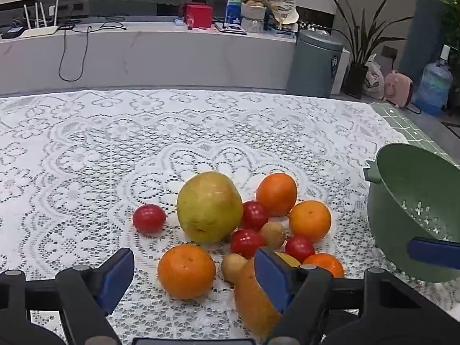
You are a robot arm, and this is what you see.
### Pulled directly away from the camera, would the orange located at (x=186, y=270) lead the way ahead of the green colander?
No

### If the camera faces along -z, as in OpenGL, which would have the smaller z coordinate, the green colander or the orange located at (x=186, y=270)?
The green colander

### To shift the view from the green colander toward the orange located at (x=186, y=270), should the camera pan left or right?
Left

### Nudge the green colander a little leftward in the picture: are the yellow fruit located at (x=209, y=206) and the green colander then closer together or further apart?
Closer together

